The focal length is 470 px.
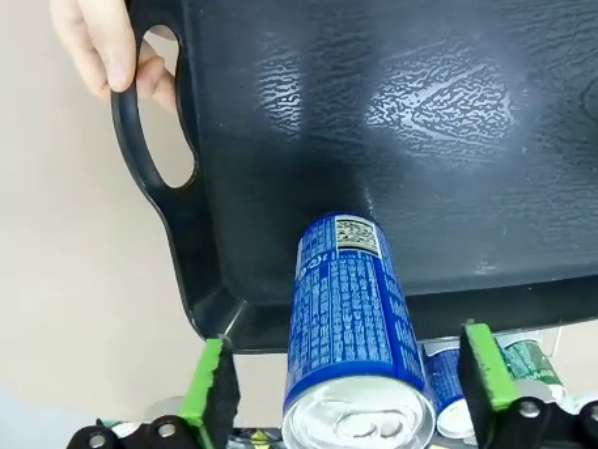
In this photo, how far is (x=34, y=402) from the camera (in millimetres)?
599

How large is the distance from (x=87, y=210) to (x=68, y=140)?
0.251ft

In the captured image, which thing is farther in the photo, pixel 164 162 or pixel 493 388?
pixel 164 162

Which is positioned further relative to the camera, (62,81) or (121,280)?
(121,280)

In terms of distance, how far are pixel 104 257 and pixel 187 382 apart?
189 millimetres

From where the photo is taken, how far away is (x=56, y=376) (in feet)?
1.88

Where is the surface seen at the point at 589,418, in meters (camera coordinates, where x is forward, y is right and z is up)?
(0.086, 0.064, -0.044)

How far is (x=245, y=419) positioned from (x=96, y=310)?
23.4cm

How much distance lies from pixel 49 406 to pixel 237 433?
324 millimetres

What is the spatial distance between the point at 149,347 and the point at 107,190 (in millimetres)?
198

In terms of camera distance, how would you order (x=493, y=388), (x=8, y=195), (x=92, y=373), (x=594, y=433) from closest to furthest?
(x=594, y=433) → (x=493, y=388) → (x=8, y=195) → (x=92, y=373)

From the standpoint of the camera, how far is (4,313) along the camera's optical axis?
534 mm

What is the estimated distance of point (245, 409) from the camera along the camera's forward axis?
1.871 ft

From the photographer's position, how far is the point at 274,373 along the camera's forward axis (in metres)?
0.54

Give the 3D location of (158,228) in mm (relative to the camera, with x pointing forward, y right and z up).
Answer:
(472, -143, -4)

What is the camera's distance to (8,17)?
0.39m

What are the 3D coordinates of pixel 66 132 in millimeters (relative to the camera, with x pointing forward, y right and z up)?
(435, -236, 92)

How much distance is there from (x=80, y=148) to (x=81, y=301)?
0.613 feet

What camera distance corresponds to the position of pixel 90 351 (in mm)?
546

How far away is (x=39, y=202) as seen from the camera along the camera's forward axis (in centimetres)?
46.7

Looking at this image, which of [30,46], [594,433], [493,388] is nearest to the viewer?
[594,433]

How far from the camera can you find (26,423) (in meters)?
1.95

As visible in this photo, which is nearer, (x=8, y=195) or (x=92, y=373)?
(x=8, y=195)
